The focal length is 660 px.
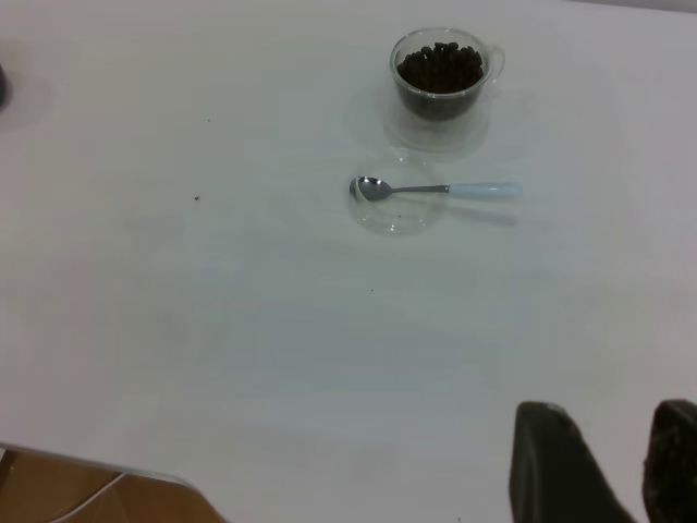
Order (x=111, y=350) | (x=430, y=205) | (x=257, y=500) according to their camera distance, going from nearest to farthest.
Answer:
(x=257, y=500) → (x=111, y=350) → (x=430, y=205)

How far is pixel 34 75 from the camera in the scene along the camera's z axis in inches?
26.72

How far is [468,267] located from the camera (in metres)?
0.54

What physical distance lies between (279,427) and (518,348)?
18.8 centimetres

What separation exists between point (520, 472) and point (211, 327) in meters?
0.43

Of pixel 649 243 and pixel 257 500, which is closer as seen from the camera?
pixel 257 500

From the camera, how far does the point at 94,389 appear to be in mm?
498

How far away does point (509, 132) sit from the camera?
24.12 inches

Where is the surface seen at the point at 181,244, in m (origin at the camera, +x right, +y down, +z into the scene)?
(-0.137, -0.019, 0.563)

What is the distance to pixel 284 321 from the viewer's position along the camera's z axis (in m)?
0.52

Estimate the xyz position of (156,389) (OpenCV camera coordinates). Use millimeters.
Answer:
(-139, 91, 496)

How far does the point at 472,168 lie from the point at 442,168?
0.085ft

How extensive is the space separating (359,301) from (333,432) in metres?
0.11

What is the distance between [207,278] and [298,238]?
8.3 centimetres

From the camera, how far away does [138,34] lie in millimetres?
706

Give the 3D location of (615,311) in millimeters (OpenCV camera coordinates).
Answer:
(210, 34, 514)

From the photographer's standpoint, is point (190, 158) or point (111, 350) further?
point (190, 158)

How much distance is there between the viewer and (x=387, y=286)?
53.4 cm

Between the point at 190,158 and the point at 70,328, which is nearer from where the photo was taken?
the point at 70,328

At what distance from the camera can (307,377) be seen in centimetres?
49.6

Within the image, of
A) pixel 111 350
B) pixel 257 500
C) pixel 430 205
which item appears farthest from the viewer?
pixel 430 205

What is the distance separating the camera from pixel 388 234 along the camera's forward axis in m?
0.56

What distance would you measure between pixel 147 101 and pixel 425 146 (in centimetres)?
27.5
